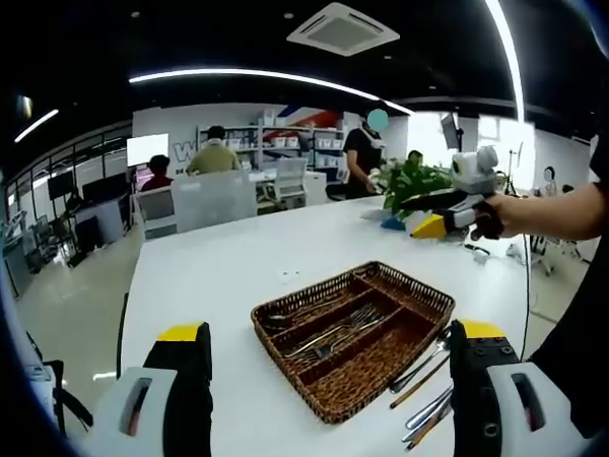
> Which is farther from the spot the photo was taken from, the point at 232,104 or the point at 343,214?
The point at 232,104
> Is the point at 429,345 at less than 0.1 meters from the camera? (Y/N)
N
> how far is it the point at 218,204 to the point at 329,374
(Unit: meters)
0.978 meters
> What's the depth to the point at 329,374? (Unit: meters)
0.281 meters
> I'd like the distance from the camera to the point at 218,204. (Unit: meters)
1.055 meters
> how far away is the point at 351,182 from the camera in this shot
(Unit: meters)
1.706 meters
